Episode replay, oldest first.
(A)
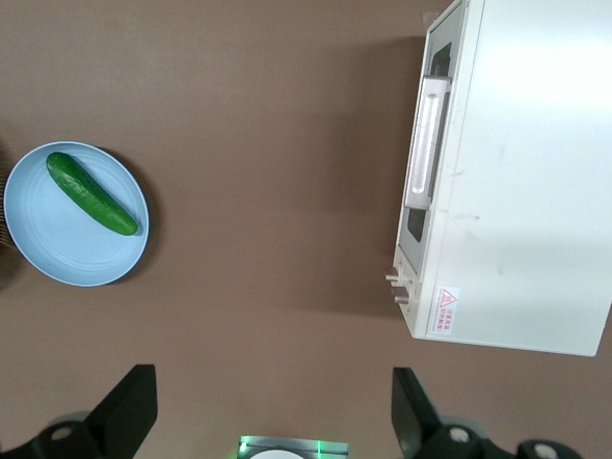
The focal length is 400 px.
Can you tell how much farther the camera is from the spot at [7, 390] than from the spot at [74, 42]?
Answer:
14.6 cm.
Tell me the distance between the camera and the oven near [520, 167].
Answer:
38.8 cm.
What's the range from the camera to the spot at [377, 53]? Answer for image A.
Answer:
56.1 cm.
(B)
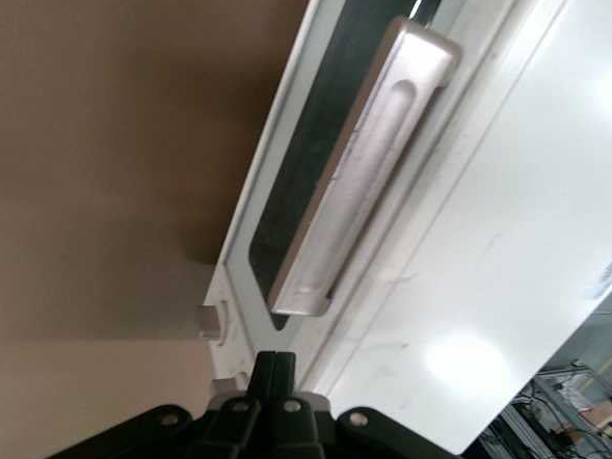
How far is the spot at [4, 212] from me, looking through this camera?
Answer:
29.7 cm.
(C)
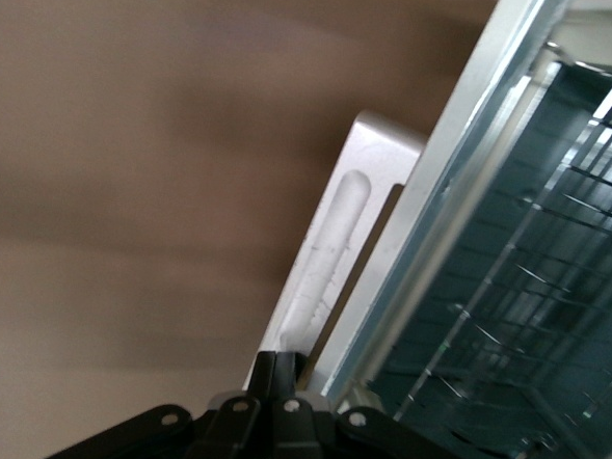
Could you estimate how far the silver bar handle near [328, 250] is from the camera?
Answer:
18.3 cm.
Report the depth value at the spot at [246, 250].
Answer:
28.8 cm.
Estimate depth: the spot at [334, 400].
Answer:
17.1 cm.
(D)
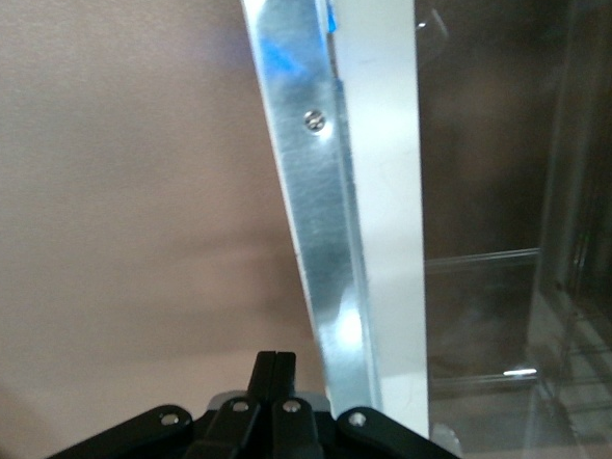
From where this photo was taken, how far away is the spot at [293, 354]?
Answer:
14.5 cm.
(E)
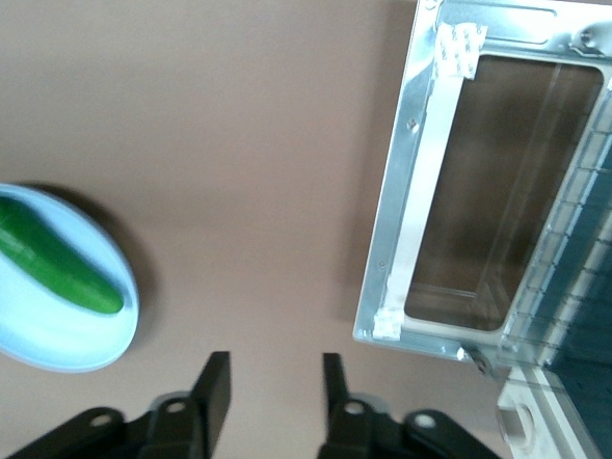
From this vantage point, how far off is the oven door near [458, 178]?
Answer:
33.8 cm.
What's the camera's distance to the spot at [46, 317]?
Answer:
45.9 cm.
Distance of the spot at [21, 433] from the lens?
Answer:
57.5 cm.
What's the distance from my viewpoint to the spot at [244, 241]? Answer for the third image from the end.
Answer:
28.4 cm.
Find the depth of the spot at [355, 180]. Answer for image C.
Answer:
17.5 cm.
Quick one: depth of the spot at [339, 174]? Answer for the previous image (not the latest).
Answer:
11.4 cm.
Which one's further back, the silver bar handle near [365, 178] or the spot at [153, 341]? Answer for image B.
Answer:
The spot at [153, 341].
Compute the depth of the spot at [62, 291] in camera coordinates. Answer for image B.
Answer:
35.1 cm.
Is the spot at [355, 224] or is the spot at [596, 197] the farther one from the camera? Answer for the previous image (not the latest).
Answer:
The spot at [596, 197].
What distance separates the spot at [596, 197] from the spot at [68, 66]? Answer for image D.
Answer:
20.1 cm.
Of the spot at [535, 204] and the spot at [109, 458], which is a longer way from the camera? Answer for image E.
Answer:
The spot at [535, 204].
